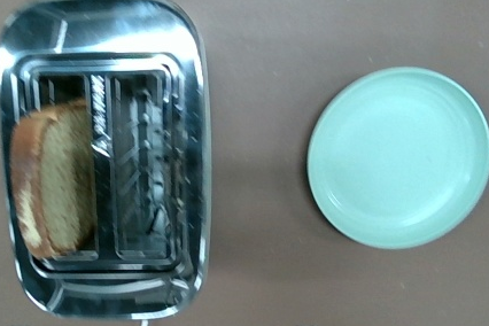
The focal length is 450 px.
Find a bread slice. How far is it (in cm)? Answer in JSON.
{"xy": [53, 171], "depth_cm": 30.4}
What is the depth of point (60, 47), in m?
0.310
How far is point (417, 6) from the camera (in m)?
0.478
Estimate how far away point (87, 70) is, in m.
0.314
